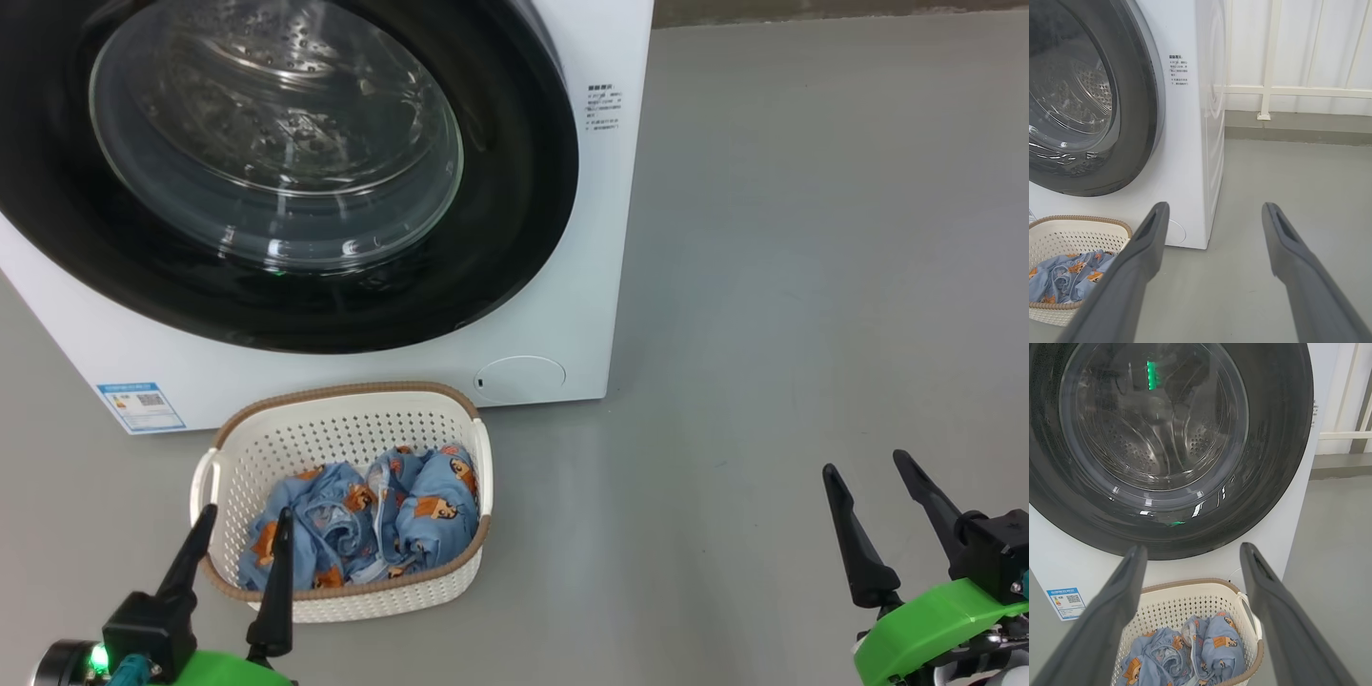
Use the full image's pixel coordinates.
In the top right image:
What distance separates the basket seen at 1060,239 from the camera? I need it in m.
About 0.626 metres from the camera.

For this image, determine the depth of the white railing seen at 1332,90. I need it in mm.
Maybe 1079 millimetres.

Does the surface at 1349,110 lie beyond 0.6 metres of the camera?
Yes.

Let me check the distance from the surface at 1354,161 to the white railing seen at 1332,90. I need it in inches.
Estimated: 13.7 inches.

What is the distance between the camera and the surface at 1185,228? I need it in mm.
It's roughly 586 millimetres from the lens.

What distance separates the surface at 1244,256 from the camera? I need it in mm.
626 millimetres from the camera.

